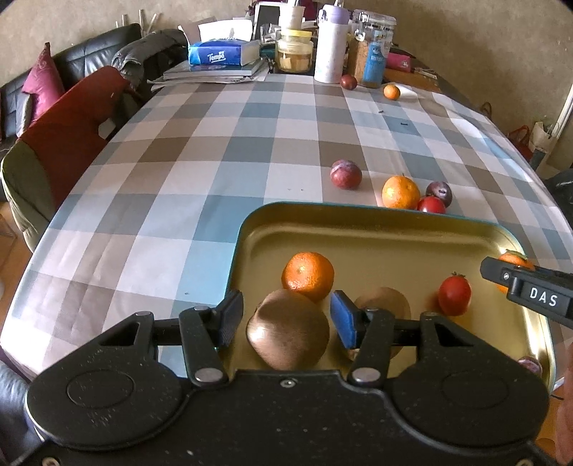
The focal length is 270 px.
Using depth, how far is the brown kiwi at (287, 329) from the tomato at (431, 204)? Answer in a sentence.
I get 21.2 centimetres.
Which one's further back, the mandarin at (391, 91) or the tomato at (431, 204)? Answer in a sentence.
The farther one is the mandarin.
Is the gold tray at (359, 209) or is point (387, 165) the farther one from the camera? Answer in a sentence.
Point (387, 165) sits farther back.
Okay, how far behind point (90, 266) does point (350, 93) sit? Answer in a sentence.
It's 29.0 centimetres farther away.
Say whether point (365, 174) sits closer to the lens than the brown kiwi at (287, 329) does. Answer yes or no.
no
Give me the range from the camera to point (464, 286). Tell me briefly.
Estimated at 19.5 centimetres.
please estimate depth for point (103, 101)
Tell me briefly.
41.7 centimetres or so.
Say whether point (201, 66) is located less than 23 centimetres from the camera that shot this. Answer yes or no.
no
